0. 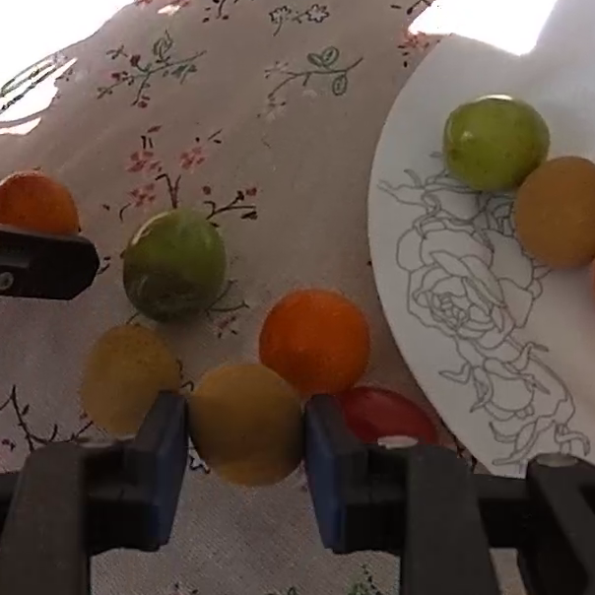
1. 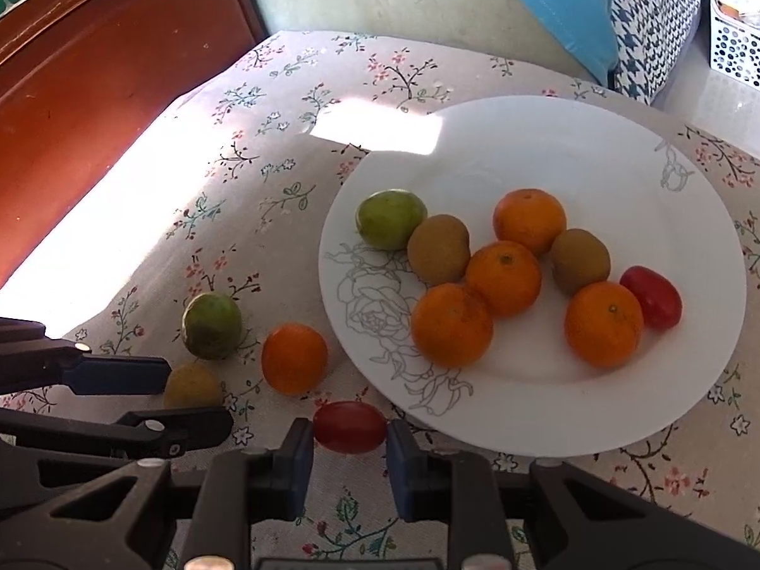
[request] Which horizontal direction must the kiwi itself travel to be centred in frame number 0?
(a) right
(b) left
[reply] (b) left
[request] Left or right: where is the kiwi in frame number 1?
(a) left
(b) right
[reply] (b) right
